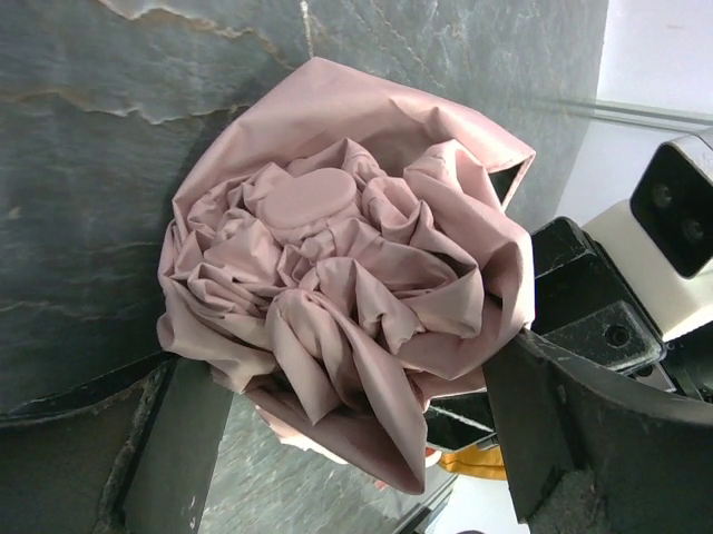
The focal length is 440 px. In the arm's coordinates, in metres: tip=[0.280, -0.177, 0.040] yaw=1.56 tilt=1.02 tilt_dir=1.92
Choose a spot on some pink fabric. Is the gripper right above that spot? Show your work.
Pink fabric: at (345, 272)
Where the gripper would land: (277, 292)
Error right in the picture ≈ -0.028 m (as if seen from straight overhead; perspective puts the point's pixel right of the landing spot)
Error up in the picture ≈ 0.043 m
Picture right, in the arm's axes = (cos(yaw), sin(yaw)) = (cos(1.56), sin(1.56)) = (0.011, 1.000)
Picture up, in the arm's axes = (-sin(yaw), cos(yaw)) = (-1.000, 0.011)
Move = error right × picture right + error up × picture up = -0.028 × (0.011, 1.000) + 0.043 × (-1.000, 0.011) = (-0.043, -0.028) m
Target = tip + move = (0.280, -0.177) + (-0.043, -0.028) = (0.237, -0.205) m
Length of the move = √((-0.043)² + (-0.028)²) = 0.051 m
Lined up (within 0.02 m)? 0.051 ≥ 0.02, so no
